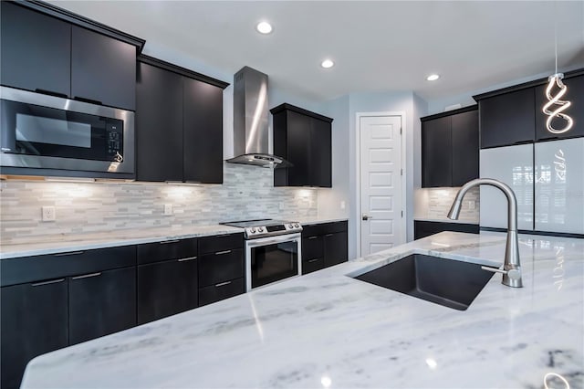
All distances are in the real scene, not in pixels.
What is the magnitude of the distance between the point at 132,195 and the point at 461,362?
2.70 metres

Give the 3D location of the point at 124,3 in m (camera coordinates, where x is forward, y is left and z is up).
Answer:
(2.00, 1.30, 1.48)

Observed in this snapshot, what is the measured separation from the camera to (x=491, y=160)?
10.1 feet

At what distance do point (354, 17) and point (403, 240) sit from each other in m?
2.83

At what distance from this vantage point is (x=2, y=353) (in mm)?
1457

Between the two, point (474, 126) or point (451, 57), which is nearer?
point (451, 57)

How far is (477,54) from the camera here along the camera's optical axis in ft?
8.97

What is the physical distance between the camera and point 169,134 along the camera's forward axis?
7.99 ft

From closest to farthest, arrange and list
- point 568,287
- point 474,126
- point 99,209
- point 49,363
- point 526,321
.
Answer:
1. point 49,363
2. point 526,321
3. point 568,287
4. point 99,209
5. point 474,126

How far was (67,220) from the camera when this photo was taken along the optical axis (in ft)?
6.95

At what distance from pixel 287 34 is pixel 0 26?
6.51ft

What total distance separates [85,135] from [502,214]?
4.16 m

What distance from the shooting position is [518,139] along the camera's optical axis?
9.52 feet

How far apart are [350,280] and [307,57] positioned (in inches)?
99.8

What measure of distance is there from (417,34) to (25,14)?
3003 millimetres

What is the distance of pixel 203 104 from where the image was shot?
2.69 meters

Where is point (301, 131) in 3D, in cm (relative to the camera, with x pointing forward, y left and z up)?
(365, -14, 90)

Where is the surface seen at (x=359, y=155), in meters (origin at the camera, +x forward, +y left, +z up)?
(3.81, -1.01, 0.57)

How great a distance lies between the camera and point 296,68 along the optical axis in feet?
9.95

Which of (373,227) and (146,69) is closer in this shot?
(146,69)

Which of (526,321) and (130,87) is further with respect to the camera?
(130,87)

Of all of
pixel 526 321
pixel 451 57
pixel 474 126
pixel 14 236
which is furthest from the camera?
pixel 474 126

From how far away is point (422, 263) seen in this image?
156 centimetres
